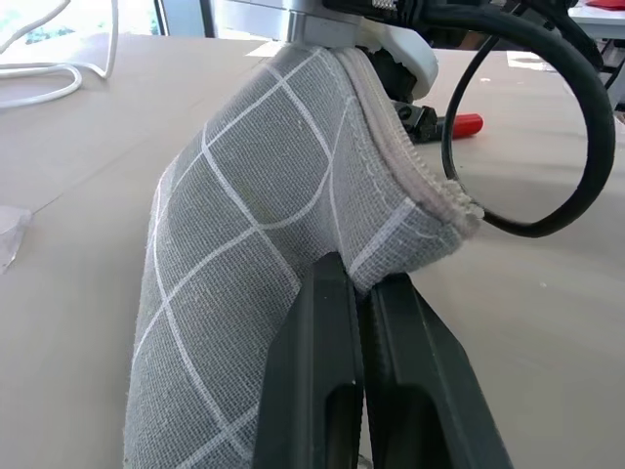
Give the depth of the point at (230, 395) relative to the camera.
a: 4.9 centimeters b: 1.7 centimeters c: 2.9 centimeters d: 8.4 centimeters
d
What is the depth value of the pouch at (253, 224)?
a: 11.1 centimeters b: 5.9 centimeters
a
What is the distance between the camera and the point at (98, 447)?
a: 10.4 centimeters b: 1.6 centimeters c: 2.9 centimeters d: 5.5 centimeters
a
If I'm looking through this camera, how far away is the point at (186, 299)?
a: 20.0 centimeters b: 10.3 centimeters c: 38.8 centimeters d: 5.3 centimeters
b
